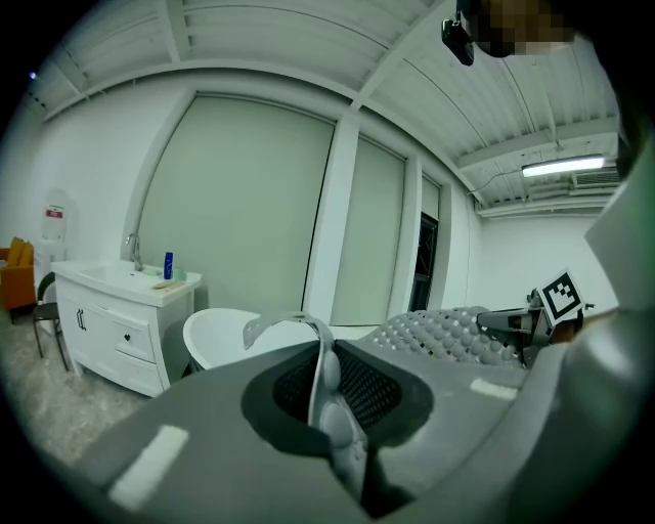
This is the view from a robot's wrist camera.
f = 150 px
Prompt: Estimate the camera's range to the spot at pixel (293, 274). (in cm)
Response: 118.9 cm

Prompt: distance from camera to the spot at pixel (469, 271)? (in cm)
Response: 183.9 cm

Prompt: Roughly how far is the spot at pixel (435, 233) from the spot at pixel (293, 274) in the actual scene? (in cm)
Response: 187.6 cm

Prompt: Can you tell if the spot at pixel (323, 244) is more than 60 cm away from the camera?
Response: yes

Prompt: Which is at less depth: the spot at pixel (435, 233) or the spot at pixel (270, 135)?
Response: the spot at pixel (270, 135)

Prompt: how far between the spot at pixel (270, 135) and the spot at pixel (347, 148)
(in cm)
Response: 66.2 cm

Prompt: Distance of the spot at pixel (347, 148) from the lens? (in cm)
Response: 116.4 cm

